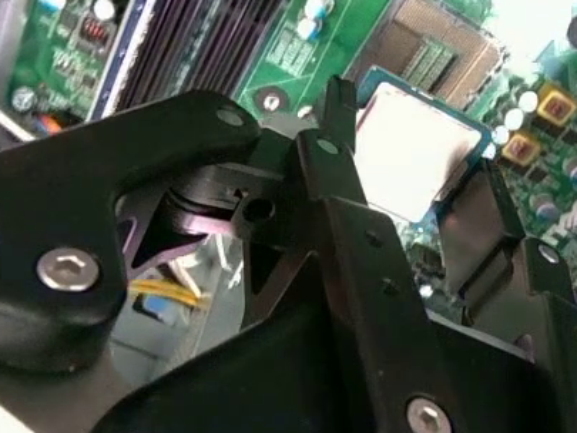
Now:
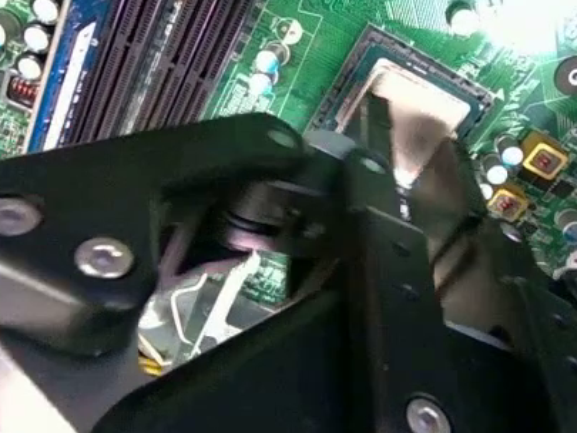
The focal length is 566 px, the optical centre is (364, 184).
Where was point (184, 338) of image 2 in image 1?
[226, 266]
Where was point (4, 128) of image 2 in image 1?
[71, 68]
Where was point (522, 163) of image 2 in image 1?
[536, 110]
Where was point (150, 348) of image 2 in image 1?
[189, 280]
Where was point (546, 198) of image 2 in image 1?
[556, 146]
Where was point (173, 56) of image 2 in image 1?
[230, 2]
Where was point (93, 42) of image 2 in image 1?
out of view
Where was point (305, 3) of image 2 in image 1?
out of view
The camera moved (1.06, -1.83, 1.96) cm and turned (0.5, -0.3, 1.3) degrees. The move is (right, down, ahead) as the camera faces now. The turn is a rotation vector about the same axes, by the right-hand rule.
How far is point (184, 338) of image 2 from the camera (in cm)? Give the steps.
Same point in image 1: (226, 266)
Lens distortion: small
Without the rotation = (226, 266) rotated by (-0.5, 0.3, -1.3) degrees = (231, 274)
Shift in y = 274 - 338 = -64 px
Pixels from centre = 274 - 184 = 90 px
Depth = (focal length * move down - pixels from centre * move ahead) / shift = (566 * (-1.83) - 90 * 1.96) / (-64) = (-1035.78 - 176.4) / (-64) = -1212.18 / (-64) = 18.9 cm
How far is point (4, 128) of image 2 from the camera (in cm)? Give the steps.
Same point in image 1: (71, 68)
Lens distortion: small
Without the rotation = (71, 68) rotated by (-0.5, 0.3, -1.3) degrees = (73, 80)
Shift in x = 73 - 4 = 69 px
Pixels from centre = 73 - 364 = -291 px
Depth = (focal length * move right - pixels from centre * move ahead) / shift = (566 * 1.06 - (-291) * 1.96) / 69 = (599.96 - (-570.36)) / 69 = 1170.32 / 69 = 17.0 cm
